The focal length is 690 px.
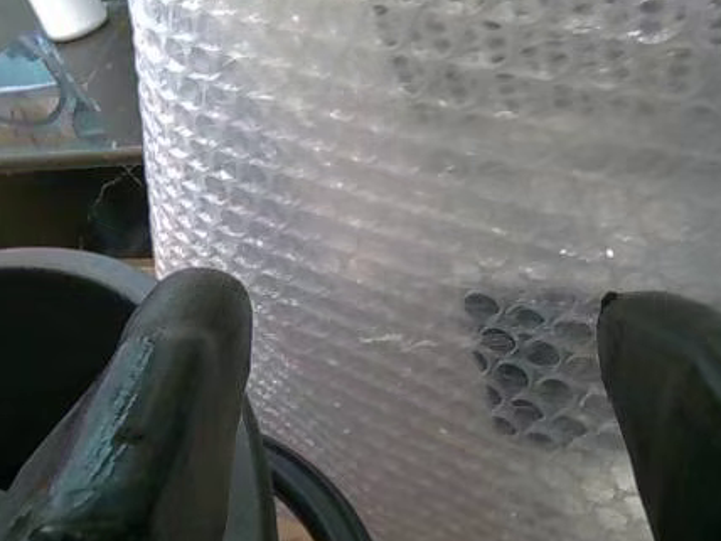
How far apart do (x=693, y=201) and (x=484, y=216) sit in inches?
1.53

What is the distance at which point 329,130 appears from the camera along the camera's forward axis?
149 millimetres

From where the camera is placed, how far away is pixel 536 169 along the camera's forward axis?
0.129 metres

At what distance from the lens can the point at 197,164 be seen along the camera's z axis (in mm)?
185

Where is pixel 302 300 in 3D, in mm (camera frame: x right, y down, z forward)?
(-16, 8, 188)

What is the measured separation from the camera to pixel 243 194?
0.584ft

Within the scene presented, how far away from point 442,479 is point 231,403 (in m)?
0.134

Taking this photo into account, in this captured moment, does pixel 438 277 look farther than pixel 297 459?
No

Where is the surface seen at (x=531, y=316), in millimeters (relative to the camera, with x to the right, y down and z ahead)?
(37, 10, 149)

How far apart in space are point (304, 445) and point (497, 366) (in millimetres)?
94

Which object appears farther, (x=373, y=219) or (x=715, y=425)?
(x=373, y=219)

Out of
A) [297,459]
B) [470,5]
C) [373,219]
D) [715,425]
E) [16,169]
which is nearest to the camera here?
[715,425]

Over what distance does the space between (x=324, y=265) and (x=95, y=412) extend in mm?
111

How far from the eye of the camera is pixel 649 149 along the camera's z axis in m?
0.118

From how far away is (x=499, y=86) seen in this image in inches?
4.83

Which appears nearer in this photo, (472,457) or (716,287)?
(716,287)

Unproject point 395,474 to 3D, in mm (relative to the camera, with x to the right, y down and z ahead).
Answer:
(11, 63, 216)

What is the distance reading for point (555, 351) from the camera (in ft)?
0.501

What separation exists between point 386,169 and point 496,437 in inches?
3.25

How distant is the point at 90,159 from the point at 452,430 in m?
0.337

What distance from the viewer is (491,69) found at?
122 millimetres

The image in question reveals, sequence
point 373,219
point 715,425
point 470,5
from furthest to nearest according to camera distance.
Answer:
point 373,219 > point 470,5 > point 715,425

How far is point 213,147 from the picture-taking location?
175 millimetres
